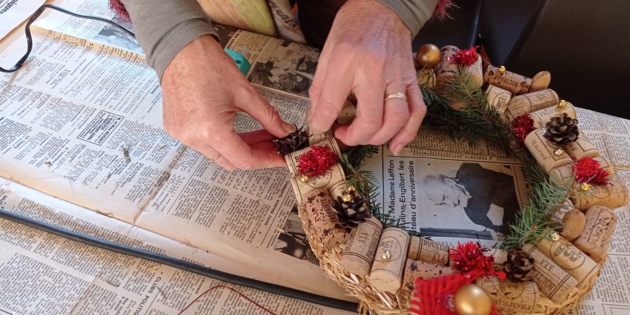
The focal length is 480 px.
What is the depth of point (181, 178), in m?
0.454
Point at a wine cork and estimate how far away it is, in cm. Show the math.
Pixel: (389, 260)
Opposite edges: (382, 291), (397, 227)
Size in pixels = sqrt((397 - 382)^2 + (291 - 227)^2) = 66 px
Physical size: about 4.3 cm
Depth = focal length * physical size / size in pixels = 480 * 4.3 / 66 = 31.3 cm
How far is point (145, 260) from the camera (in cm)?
40.7
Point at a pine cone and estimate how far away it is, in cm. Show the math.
Pixel: (351, 210)
Opposite edges: (332, 205), (370, 216)
Size in pixels = sqrt((370 - 332)^2 + (216 - 205)^2) = 40 px
Physical size: about 2.7 cm
Depth = focal length * physical size / size in pixels = 480 * 2.7 / 40 = 32.4 cm
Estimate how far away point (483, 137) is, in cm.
42.4
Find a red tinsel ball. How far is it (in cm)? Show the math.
Pixel: (473, 259)
Opposite edges: (448, 249), (504, 274)
Size in pixels = sqrt((504 - 448)^2 + (274 - 249)^2) = 61 px
Physical size: about 3.9 cm
Depth = focal length * physical size / size in pixels = 480 * 3.9 / 61 = 30.7 cm
